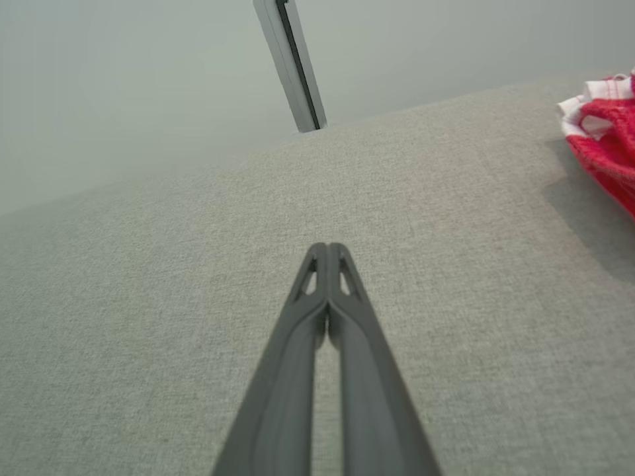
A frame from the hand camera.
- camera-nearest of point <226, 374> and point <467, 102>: point <226, 374>
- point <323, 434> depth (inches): 5.4
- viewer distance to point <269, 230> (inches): 9.5
